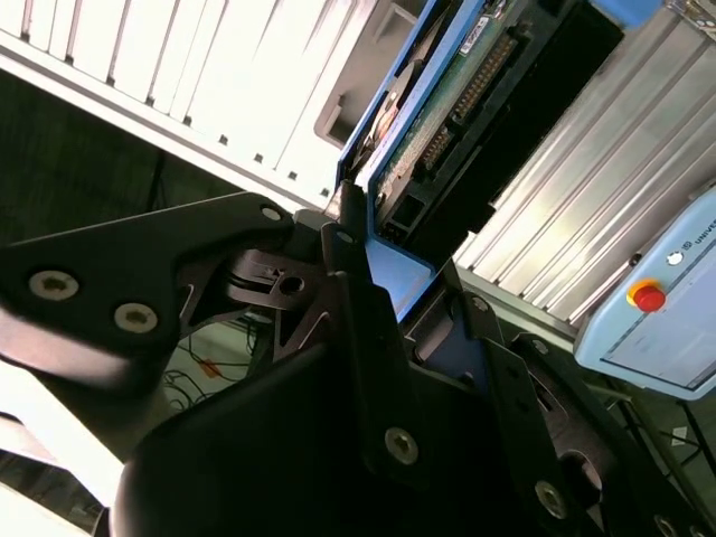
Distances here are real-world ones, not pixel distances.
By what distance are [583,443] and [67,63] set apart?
522 millimetres

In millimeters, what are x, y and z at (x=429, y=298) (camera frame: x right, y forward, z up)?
(23, 138, -10)

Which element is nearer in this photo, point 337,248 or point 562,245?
point 337,248

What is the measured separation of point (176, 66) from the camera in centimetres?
42.4

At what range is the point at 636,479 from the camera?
90mm

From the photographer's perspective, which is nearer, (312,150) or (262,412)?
(262,412)

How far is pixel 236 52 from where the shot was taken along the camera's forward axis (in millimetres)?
416

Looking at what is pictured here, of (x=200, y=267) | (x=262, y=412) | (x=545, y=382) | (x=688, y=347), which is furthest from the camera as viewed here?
(x=688, y=347)

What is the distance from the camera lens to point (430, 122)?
13.0 cm

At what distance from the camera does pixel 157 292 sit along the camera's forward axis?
0.07 metres

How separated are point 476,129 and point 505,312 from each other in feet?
1.60

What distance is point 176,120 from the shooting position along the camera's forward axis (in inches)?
17.80

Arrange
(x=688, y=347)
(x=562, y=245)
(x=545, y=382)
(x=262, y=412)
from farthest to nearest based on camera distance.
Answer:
(x=688, y=347) → (x=562, y=245) → (x=545, y=382) → (x=262, y=412)

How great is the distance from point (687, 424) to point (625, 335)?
1694 mm

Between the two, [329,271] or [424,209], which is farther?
[424,209]

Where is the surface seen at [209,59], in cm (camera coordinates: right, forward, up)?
(-14.1, 42.1, 19.7)

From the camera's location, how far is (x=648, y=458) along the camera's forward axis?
97 millimetres

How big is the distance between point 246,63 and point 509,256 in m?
0.36

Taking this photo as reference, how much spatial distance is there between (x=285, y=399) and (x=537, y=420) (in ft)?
0.17

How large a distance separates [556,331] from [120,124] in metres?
0.57

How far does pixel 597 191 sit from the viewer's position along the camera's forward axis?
480mm

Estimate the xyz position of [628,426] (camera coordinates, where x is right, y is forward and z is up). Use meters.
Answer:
(1.015, 1.638, -0.603)

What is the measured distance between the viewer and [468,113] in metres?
0.12
